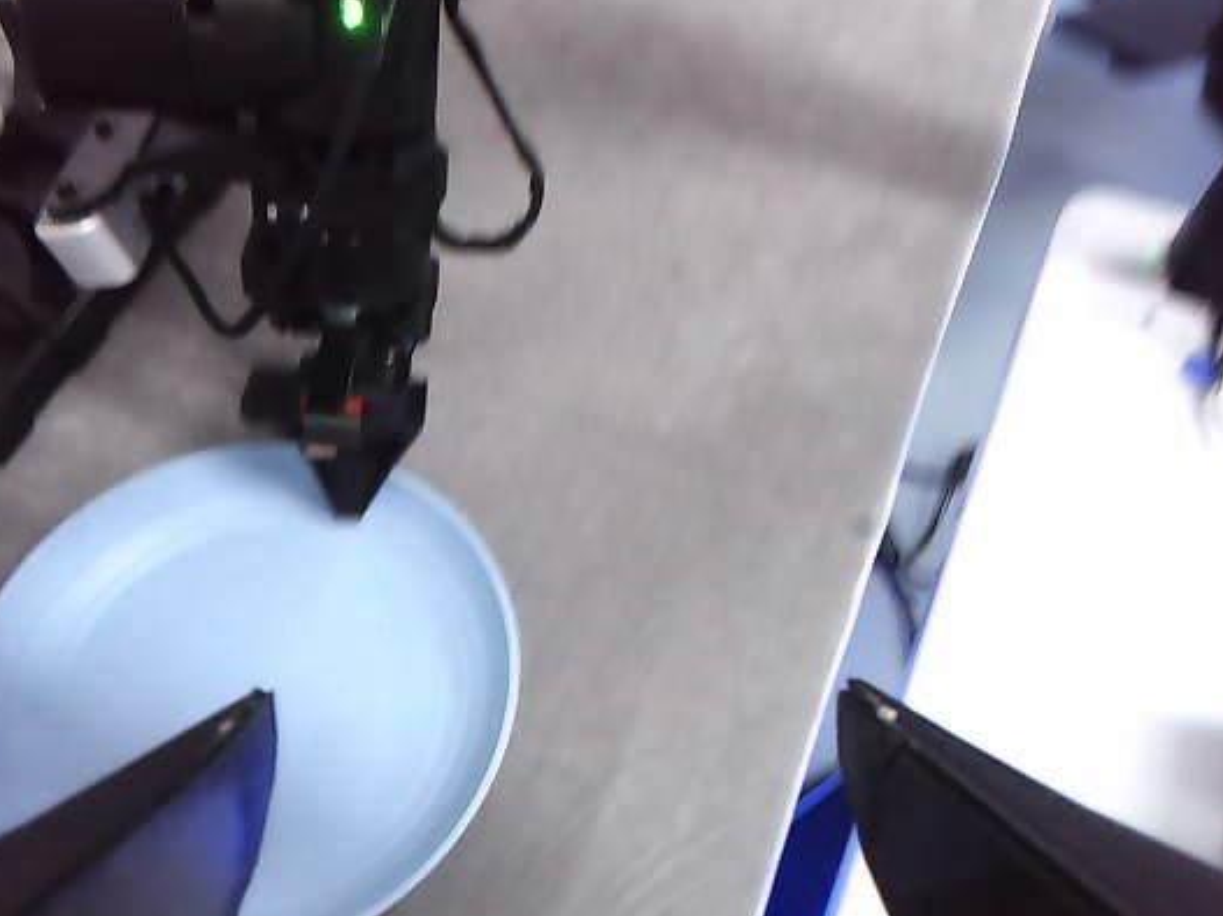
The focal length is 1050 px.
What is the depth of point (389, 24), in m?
0.313
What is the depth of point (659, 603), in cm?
42.7
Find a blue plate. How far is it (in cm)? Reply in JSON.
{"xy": [208, 582], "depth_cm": 42.3}
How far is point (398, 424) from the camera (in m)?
0.411
